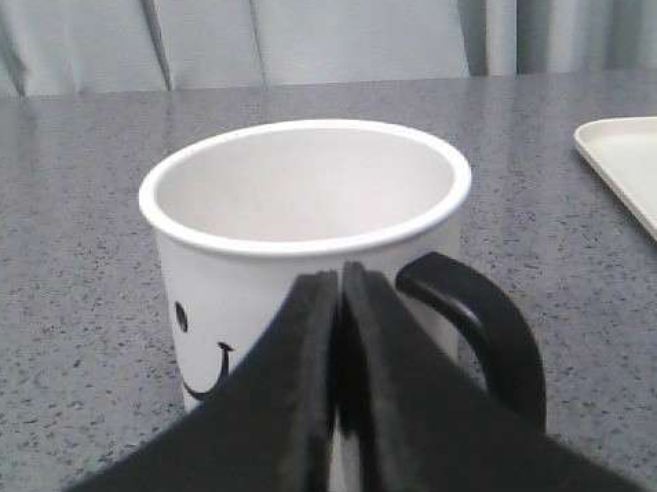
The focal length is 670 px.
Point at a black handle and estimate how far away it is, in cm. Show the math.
Location: (437, 280)
Edge pixels: (421, 257), (544, 396)
Size in the image = sqrt((544 - 421)^2 + (396 - 257)^2) = 186 px
Actual size ≈ 4.2 cm
Distance = focal length * actual size / size in the image = 670 * 4.2 / 186 = 15.1 cm
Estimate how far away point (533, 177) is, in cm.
39.9
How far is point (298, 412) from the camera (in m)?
0.07
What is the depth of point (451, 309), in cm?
15.7
